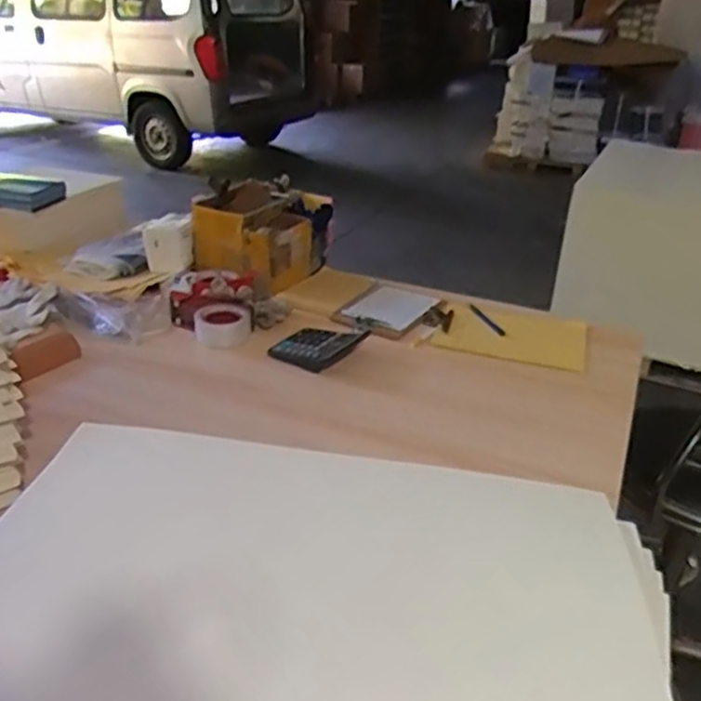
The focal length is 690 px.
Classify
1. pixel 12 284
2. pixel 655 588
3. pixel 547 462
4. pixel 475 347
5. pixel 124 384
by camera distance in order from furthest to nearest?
1. pixel 12 284
2. pixel 475 347
3. pixel 124 384
4. pixel 547 462
5. pixel 655 588

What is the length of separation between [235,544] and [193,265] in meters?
0.999

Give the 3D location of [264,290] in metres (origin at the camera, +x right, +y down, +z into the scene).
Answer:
(-0.160, -0.112, 1.290)

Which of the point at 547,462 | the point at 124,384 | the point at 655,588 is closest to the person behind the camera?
the point at 655,588

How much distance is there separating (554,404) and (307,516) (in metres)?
0.564

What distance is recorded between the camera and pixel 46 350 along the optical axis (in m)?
1.118

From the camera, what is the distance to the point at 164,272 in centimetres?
140.5

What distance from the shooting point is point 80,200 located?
1.603 metres

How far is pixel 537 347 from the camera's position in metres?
1.216

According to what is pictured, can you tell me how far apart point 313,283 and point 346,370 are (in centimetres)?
34.8

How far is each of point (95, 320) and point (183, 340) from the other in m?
0.166

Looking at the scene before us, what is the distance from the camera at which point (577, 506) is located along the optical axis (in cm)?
62.9

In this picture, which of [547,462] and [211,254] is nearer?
[547,462]

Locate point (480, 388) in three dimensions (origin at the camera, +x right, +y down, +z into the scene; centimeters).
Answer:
(20.1, 5.8, 107.5)

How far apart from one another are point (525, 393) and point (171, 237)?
2.535ft

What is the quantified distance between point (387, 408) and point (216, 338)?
1.117ft

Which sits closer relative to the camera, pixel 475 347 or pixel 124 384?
pixel 124 384

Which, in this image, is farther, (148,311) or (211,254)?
(211,254)

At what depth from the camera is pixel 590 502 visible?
2.082 feet

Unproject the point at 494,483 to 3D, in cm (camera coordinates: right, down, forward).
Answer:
(13.7, 12.7, 65.9)

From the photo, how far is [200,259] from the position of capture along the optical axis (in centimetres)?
147.2

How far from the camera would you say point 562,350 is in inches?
47.12

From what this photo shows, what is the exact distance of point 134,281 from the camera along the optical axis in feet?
4.545
